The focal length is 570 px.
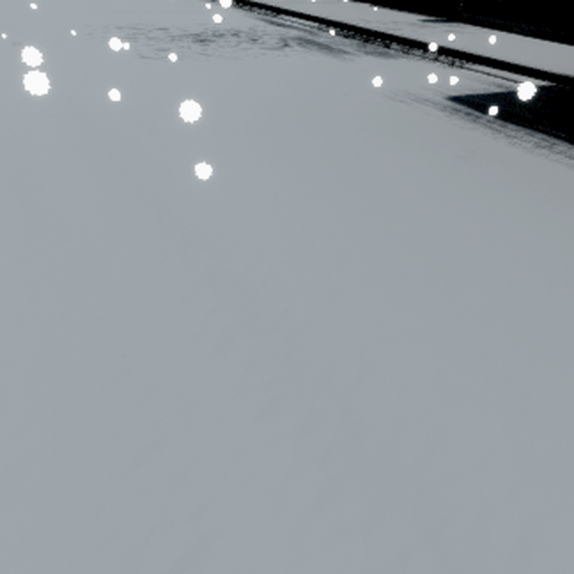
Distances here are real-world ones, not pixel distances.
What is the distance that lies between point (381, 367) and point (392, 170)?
3651mm

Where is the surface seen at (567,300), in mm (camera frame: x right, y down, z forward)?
(2083, 103, 3986)

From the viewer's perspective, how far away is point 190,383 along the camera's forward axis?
326cm

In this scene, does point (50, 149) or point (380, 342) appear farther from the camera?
point (50, 149)

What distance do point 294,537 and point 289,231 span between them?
10.1ft

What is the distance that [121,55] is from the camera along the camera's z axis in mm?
12449

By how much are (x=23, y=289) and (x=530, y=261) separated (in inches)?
151

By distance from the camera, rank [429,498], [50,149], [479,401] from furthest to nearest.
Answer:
[50,149]
[479,401]
[429,498]

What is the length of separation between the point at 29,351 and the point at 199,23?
1611 centimetres

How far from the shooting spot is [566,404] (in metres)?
3.02

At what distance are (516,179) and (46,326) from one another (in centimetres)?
500

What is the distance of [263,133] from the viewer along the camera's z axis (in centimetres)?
768

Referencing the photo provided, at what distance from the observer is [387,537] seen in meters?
2.34

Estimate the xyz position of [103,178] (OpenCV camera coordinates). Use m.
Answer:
(-1.84, -1.10, 6.15)

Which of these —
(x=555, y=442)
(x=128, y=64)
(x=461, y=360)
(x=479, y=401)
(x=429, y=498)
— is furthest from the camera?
(x=128, y=64)

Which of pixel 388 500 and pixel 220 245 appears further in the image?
pixel 220 245

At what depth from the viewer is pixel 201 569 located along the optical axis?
7.39 feet

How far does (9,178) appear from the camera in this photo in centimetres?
610

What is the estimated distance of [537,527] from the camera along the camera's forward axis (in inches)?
91.9

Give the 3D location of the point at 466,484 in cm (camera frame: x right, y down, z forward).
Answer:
(85, 94, 255)

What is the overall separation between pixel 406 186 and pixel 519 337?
2.79 metres

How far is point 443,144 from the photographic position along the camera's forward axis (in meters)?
7.40

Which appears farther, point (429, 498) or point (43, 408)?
point (43, 408)
